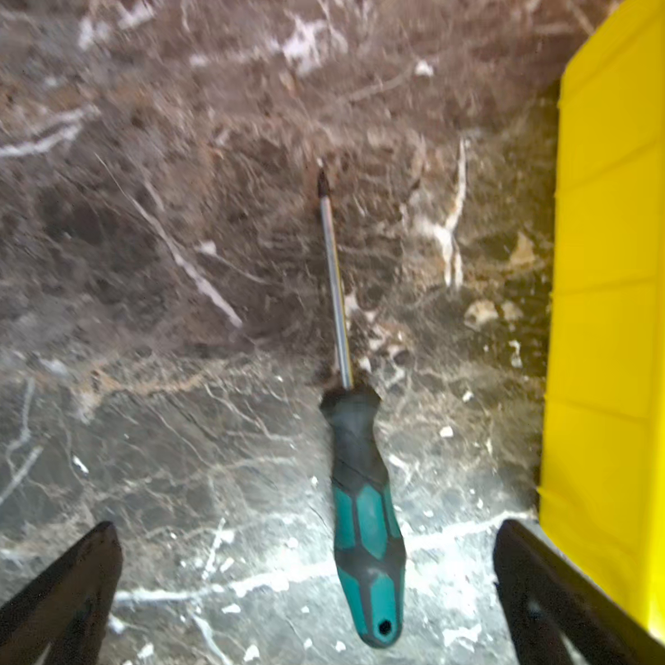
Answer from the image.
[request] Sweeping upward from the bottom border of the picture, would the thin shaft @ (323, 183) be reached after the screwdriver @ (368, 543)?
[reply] yes
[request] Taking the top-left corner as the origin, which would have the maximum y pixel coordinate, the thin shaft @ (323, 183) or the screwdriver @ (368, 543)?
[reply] the screwdriver
